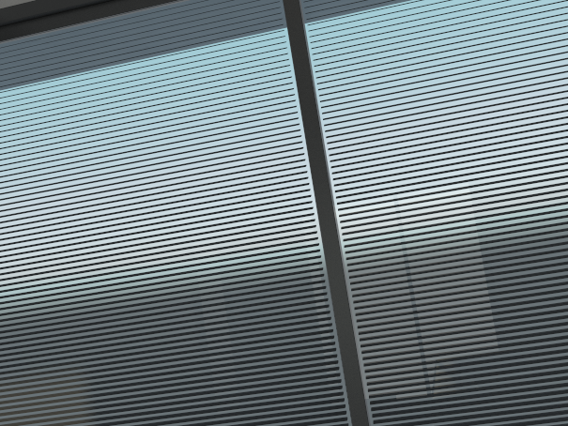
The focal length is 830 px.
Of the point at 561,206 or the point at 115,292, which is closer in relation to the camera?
the point at 561,206

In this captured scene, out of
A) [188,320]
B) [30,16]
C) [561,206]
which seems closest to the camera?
[561,206]

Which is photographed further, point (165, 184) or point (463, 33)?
point (165, 184)

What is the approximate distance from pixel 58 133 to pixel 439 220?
1250 millimetres

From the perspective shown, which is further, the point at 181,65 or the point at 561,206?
the point at 181,65

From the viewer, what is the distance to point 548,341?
7.67ft

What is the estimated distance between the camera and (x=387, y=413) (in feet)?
7.94

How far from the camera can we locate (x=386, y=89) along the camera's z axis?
2.48m

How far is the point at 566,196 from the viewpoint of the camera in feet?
7.74

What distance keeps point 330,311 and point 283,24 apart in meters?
0.88

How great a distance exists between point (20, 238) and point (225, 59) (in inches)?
35.0

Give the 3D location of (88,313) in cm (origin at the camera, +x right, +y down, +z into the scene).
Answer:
(-62, 32, 264)

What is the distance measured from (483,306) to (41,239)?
55.0 inches

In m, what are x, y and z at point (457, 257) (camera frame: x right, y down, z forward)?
(0.50, 0.13, 2.41)

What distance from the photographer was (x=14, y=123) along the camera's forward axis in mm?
2696

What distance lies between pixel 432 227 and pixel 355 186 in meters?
0.26

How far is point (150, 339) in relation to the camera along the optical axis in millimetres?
2567

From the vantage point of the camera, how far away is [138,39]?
8.75ft

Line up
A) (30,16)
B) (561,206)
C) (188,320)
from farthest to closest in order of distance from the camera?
(30,16) > (188,320) > (561,206)

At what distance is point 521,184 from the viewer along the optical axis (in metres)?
2.38

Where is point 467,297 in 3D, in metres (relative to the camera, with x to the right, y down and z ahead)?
(0.52, 0.24, 2.39)

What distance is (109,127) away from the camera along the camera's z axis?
267 cm

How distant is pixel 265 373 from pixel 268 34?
1036 millimetres
